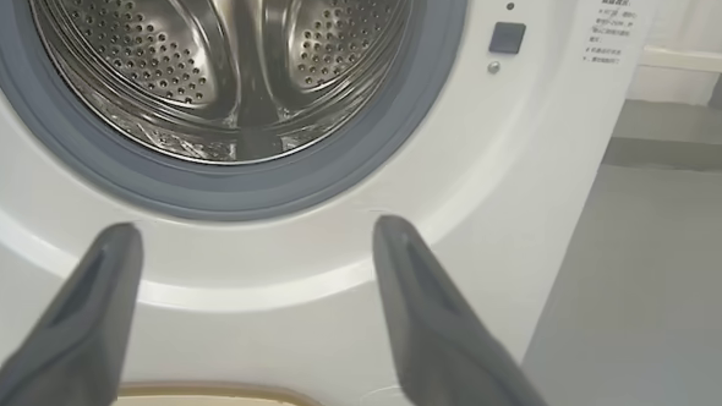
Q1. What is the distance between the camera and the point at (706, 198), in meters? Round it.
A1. The camera is 1.30 meters from the point at (706, 198).

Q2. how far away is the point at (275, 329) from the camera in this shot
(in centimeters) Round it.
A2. The point at (275, 329) sits about 51 centimeters away.

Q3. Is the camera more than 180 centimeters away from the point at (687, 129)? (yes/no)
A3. No.

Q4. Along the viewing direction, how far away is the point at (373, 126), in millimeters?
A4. Roughly 440 millimeters from the viewpoint.

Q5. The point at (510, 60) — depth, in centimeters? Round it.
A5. 43 centimeters from the camera.

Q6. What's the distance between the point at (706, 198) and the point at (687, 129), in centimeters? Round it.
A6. I'd say 21 centimeters.

